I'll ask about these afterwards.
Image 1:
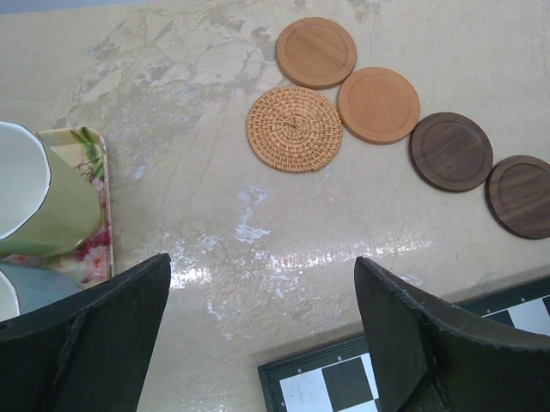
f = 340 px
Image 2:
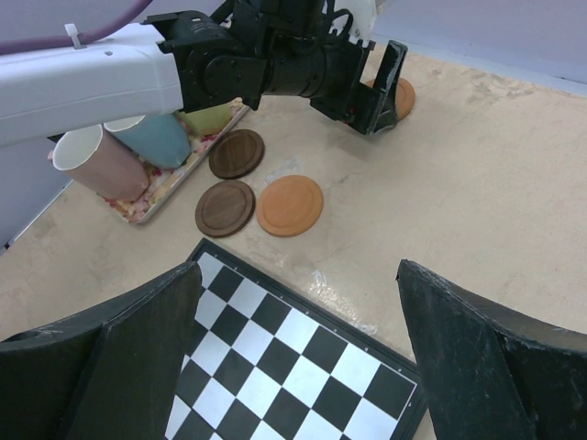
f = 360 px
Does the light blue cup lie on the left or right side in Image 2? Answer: left
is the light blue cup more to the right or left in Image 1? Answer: left
